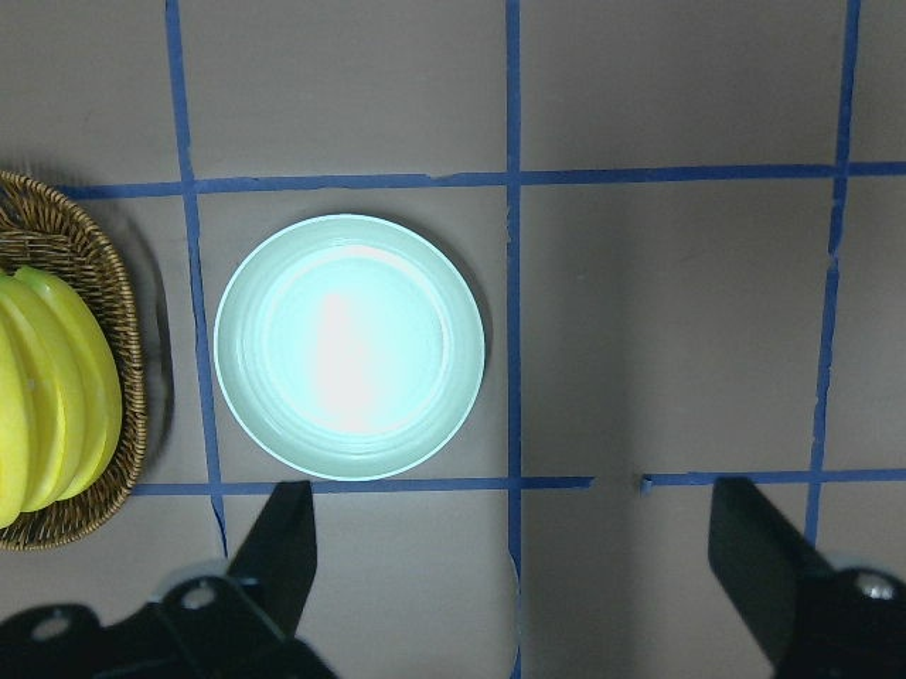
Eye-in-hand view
Question: What forward distance along the gripper's pointing direction separates the fingertips from the plate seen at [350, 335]?
a) 51 centimetres
b) 120 centimetres
c) 79 centimetres
d) 34 centimetres
Answer: d) 34 centimetres

Question: Should the end effector go left or right so it's aligned with the plate?
a) right
b) left
Answer: b) left

